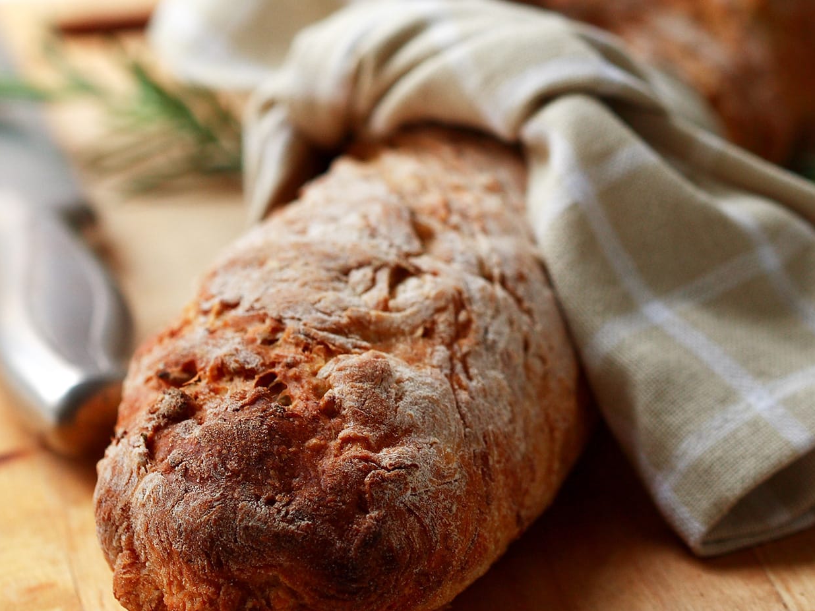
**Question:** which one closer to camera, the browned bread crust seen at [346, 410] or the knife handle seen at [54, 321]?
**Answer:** The browned bread crust

